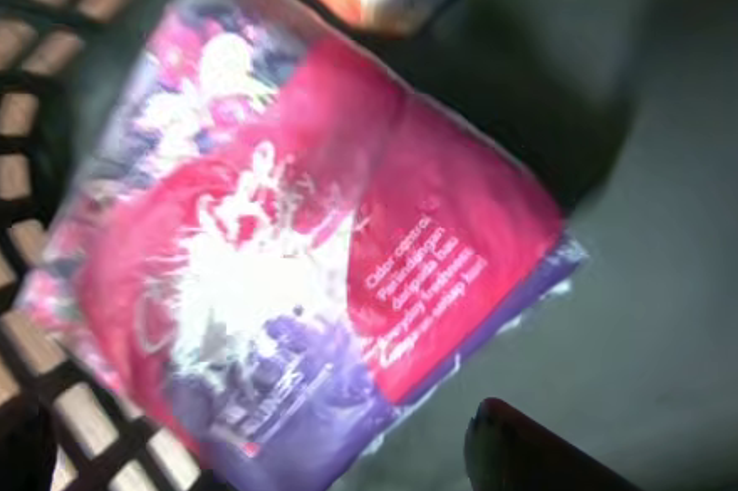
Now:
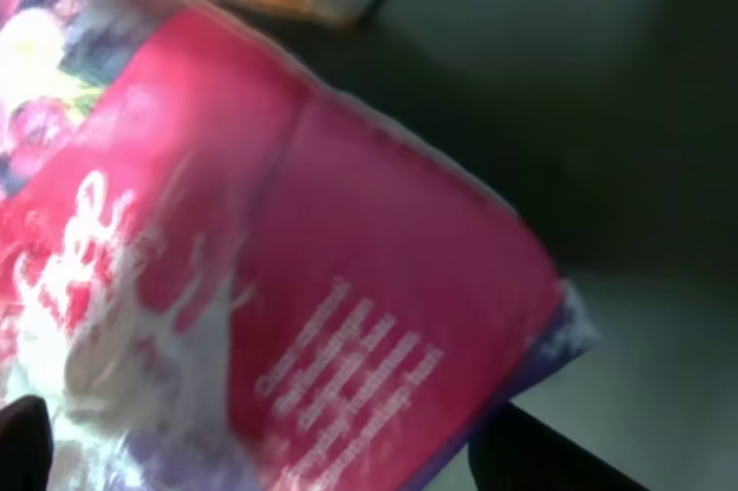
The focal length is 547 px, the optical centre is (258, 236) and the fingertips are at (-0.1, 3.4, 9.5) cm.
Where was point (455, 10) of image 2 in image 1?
[486, 23]
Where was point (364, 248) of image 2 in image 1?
[441, 195]
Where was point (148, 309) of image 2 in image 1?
[296, 232]
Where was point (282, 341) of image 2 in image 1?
[385, 253]
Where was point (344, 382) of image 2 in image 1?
[423, 280]
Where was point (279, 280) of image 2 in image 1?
[386, 214]
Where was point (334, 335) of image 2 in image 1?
[419, 250]
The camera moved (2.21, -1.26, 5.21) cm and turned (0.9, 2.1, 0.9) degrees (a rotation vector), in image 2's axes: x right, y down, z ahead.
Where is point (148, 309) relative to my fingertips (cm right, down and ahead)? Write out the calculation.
Match in image 1: (296, 232)
Lens distortion: small
Without the rotation = (296, 232) rotated by (-0.9, -2.1, -0.9) degrees = (276, 240)
Parallax in x = 276 - 148 = 128 px
Pixels from centre = 276 - 258 = 18 px
Depth = (focal length * move right - pixels from centre * move ahead) / parallax = (547 * 2.21 - 18 * 5.21) / 128 = (1208.87 - 93.78) / 128 = 1115.09 / 128 = 8.7 cm
Right of the camera = (x - centre x) * depth / focal length = (148 - 258) * 8.7 / 547 = -1.7 cm
Down from the camera = (y - centre y) * depth / focal length = (309 - 236) * 8.7 / 547 = 1.2 cm
Offset = (right, down, depth) - fingertips = (-1.7, 1.2, 8.7) - (-0.1, 3.4, 9.5) = (-1.6, -2.2, -0.8) cm
Would closing now pinch that exact spot? no
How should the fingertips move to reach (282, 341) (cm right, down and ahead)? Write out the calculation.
Match in image 1: (385, 253)
Lens distortion: small
Without the rotation = (385, 253) rotated by (-0.9, -2.1, -0.9) degrees = (364, 260)
Parallax in x = 364 - 282 = 82 px
Pixels from centre = 364 - 258 = 106 px
Depth = (focal length * move right - pixels from centre * move ahead) / parallax = (547 * 2.21 - 106 * 5.21) / 82 = (1208.87 - 552.26) / 82 = 656.61 / 82 = 8.0 cm
Right of the camera = (x - centre x) * depth / focal length = (282 - 258) * 8.0 / 547 = 0.4 cm
Down from the camera = (y - centre y) * depth / focal length = (341 - 236) * 8.0 / 547 = 1.5 cm
Offset = (right, down, depth) - fingertips = (0.4, 1.5, 8.0) - (-0.1, 3.4, 9.5) = (0.5, -1.9, -1.5) cm
Would closing now pinch that exact spot? no
